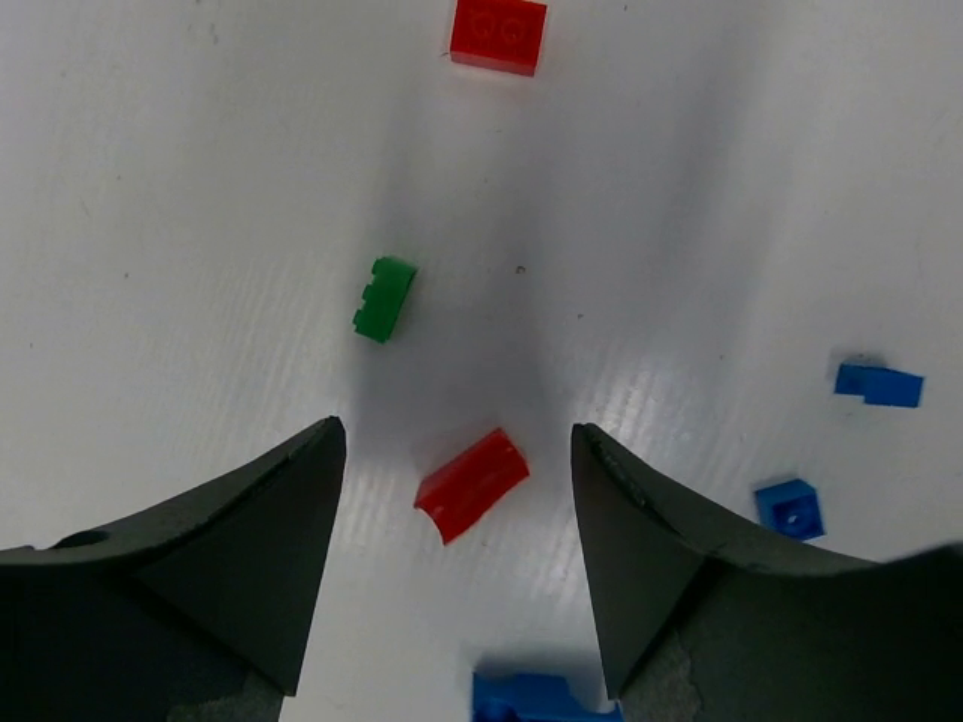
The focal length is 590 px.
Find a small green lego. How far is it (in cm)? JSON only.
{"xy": [385, 292], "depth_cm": 17.2}
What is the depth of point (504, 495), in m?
0.188
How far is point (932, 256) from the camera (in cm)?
17.5
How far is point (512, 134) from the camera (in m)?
0.170
